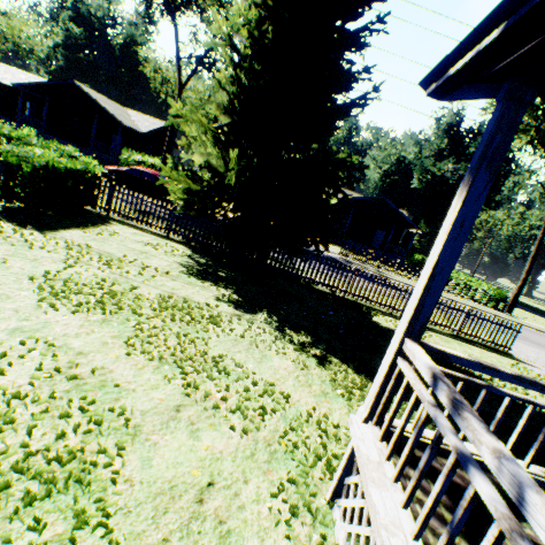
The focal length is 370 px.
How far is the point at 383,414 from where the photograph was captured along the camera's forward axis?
3686mm

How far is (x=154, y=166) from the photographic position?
110ft

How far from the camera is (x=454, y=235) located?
3.32 metres

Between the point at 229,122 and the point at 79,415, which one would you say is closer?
the point at 79,415

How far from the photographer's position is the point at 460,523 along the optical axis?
2007mm

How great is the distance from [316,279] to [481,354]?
7.03 m

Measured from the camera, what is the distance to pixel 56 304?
6355mm

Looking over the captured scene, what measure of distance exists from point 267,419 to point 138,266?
21.0 feet

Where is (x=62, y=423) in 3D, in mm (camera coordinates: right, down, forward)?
(-2198, 1598, 3877)

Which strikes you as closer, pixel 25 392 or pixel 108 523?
pixel 108 523

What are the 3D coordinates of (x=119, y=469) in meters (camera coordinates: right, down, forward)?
(-1.45, 1.88, 3.47)

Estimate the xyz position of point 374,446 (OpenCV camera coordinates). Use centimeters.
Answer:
(96, 164, 335)

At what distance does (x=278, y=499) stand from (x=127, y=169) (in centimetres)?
2622

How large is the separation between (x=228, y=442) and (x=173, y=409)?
2.73 feet

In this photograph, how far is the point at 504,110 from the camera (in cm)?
311

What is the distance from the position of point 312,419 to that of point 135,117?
155 feet

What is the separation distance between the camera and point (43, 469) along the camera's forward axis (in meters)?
3.24

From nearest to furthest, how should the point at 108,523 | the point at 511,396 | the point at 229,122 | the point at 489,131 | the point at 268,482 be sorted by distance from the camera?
1. the point at 108,523
2. the point at 489,131
3. the point at 511,396
4. the point at 268,482
5. the point at 229,122

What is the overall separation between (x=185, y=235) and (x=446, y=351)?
41.9ft

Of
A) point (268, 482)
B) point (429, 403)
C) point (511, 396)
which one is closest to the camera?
point (429, 403)

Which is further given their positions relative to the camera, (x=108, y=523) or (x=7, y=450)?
(x=7, y=450)

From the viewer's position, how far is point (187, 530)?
3135mm

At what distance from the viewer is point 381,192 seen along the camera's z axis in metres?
59.0
